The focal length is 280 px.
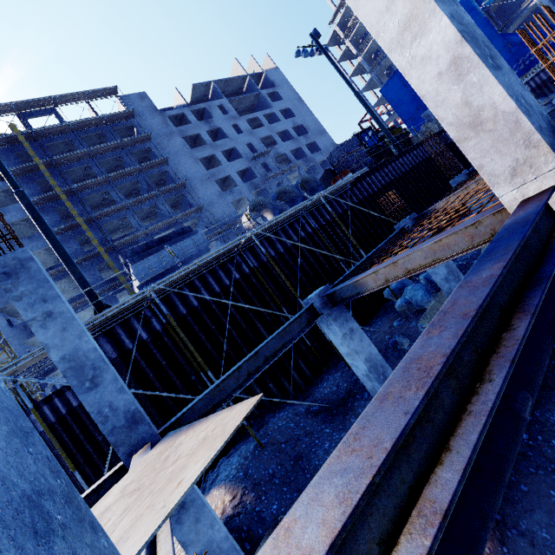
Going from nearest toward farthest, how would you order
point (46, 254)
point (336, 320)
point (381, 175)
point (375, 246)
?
point (336, 320) < point (375, 246) < point (381, 175) < point (46, 254)

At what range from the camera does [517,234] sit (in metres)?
2.35

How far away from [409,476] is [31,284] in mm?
6164

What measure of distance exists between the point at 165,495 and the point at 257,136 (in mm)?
51390

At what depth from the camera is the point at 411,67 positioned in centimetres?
325

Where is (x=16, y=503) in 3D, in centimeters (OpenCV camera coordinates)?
(-72, 62, 76)

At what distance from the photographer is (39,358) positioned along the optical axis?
7641 millimetres

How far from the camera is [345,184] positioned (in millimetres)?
14750

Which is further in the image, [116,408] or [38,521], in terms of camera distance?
[116,408]

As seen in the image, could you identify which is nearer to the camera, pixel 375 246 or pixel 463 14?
pixel 463 14

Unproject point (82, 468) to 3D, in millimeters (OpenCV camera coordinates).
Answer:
(-9553, 9383, 13617)

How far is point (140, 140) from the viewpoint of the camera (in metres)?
37.3

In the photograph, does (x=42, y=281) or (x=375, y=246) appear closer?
(x=42, y=281)

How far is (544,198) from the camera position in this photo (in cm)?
272

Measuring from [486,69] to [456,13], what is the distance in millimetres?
769

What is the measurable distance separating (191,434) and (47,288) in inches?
152

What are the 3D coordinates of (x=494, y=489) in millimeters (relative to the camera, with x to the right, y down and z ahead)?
(2851, 2783, 3643)

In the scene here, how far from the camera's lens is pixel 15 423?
101 cm

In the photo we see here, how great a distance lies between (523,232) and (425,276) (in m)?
11.7

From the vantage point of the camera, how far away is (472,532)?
131 inches

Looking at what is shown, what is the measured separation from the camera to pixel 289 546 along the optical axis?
3.52ft

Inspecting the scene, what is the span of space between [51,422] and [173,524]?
13.5m

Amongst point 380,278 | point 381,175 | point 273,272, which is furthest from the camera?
point 381,175
